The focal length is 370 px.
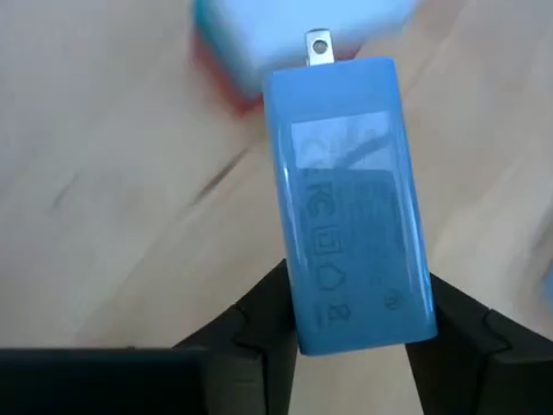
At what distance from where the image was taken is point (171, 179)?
5.70 inches

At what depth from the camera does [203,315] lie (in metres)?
0.14

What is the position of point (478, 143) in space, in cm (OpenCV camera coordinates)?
(10.1, -3.2, 17.7)

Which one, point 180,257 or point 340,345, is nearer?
point 340,345

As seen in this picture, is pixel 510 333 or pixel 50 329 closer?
pixel 510 333

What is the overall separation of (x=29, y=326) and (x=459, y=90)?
0.672 feet

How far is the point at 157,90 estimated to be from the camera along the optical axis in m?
0.15

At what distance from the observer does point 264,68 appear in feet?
0.38

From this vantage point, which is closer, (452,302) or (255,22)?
(452,302)

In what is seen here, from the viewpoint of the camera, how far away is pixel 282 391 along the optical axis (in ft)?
0.26

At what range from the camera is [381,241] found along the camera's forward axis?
0.07 metres

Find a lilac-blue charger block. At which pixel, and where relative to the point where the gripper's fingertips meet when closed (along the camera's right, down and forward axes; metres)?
(347, 208), offset (-0.007, -0.020, -0.034)

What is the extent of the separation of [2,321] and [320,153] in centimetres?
11.8

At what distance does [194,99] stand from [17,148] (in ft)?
0.20

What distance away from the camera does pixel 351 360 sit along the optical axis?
0.471 ft

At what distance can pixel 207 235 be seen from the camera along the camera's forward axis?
0.14m

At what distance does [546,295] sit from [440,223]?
6.5 centimetres

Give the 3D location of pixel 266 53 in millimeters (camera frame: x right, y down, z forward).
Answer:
(-3, -46, 113)
